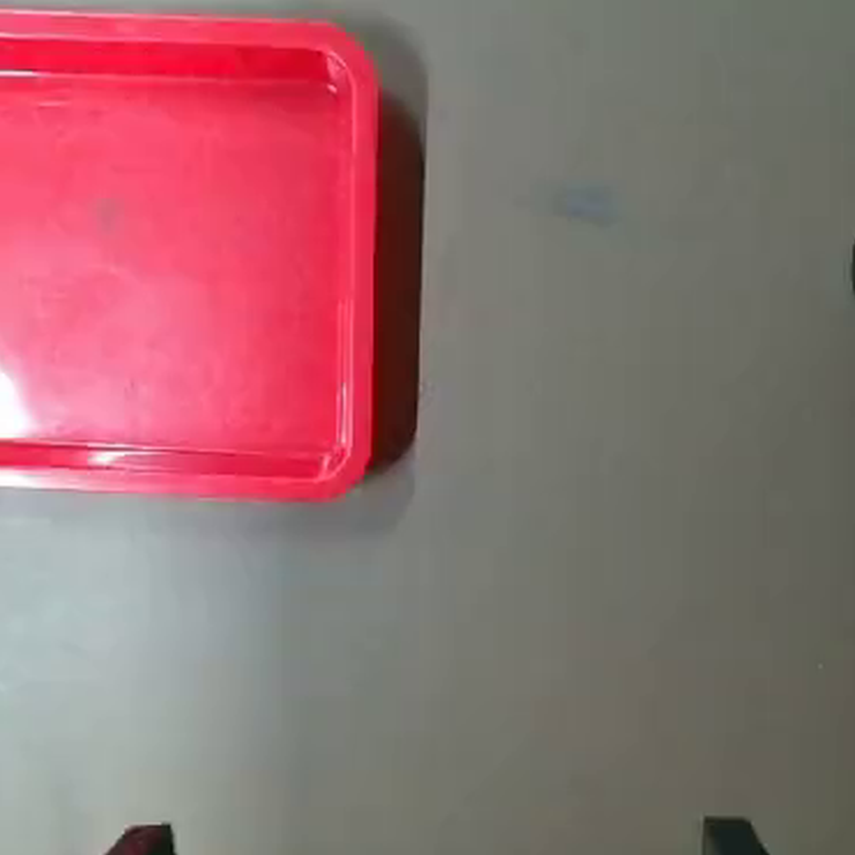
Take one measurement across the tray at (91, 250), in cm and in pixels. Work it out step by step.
Actual size ≈ 26.3 cm
Edge pixels: (88, 488), (106, 14)
Size in pixels = sqrt((106 - 88)^2 + (488 - 14)^2) = 474 px
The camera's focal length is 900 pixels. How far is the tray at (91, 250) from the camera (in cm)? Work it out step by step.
Depth = focal length * actual size / size in pixels = 900 * 26.3 / 474 = 49.9 cm
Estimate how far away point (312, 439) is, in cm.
55.0
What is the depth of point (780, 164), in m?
0.51
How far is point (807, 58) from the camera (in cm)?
50.2
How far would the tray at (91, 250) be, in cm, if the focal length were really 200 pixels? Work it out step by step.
Depth = focal length * actual size / size in pixels = 200 * 26.3 / 474 = 11.1 cm
